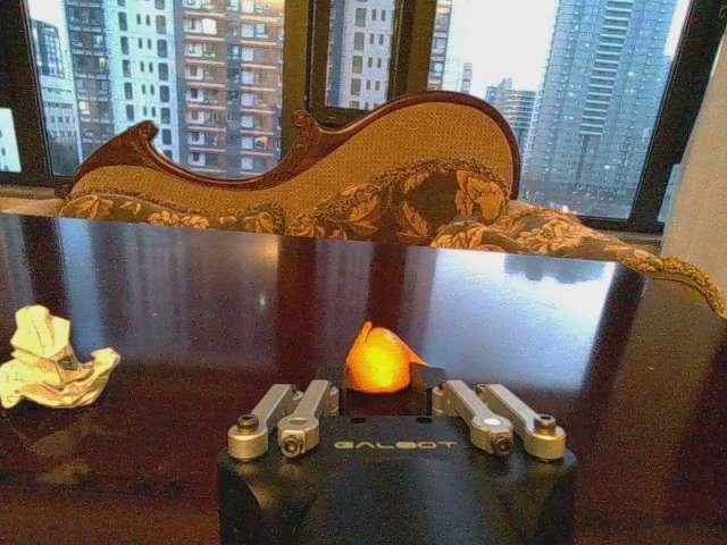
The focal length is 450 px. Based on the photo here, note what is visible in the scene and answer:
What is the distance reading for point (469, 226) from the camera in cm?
95.8

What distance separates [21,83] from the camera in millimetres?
1949

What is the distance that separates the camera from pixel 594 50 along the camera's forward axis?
70.01 inches

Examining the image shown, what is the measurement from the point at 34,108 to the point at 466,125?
6.272 feet

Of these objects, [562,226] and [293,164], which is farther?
[293,164]

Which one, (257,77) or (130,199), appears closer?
(130,199)

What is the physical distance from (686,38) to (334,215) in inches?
63.56

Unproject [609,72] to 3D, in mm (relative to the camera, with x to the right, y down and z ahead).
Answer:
(1026, -822, 1793)

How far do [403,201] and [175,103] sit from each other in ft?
4.417

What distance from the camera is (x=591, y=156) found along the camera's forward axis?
74.01 inches

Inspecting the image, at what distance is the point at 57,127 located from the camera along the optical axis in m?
2.009

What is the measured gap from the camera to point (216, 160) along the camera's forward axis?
203.1cm

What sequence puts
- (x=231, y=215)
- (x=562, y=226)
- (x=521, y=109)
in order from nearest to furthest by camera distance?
1. (x=562, y=226)
2. (x=231, y=215)
3. (x=521, y=109)

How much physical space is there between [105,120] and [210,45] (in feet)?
1.959

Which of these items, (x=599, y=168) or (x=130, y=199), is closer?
(x=130, y=199)

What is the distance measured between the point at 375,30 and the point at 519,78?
0.628 m

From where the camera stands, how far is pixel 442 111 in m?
1.309

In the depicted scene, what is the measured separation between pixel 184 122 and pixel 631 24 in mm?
1903

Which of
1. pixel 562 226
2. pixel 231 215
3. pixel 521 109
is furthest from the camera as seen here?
pixel 521 109

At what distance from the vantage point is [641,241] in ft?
6.222

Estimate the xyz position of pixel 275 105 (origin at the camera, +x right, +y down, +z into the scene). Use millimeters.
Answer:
(-362, -744, 1950)

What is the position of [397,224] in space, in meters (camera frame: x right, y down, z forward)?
(0.104, -0.132, 1.183)

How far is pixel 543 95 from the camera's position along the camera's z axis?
72.35 inches
